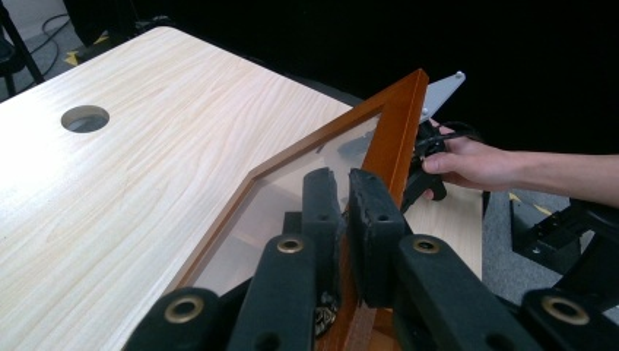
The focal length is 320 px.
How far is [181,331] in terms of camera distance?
0.173 feet

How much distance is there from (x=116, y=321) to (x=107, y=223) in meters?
0.098

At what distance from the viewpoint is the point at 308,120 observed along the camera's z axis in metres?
0.491

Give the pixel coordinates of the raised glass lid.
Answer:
(390,139)

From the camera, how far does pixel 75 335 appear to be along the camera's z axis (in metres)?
0.250

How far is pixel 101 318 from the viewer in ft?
0.858

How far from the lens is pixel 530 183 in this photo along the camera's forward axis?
0.367 meters

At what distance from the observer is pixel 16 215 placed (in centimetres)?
29.6

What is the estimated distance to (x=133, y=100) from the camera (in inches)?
16.79

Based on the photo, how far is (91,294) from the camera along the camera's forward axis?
271mm

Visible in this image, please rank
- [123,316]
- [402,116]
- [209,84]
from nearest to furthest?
[402,116] < [123,316] < [209,84]

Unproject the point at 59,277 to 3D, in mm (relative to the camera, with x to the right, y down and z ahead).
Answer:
(-218, 88, 273)

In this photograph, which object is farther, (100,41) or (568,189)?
(100,41)

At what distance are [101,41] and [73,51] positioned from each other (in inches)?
7.58

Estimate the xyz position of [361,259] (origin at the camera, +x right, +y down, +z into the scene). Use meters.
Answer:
(0.013, 0.022, 0.083)

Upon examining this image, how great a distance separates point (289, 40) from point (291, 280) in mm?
869

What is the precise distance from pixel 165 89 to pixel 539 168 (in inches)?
19.44

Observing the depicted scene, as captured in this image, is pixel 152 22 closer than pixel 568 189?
No
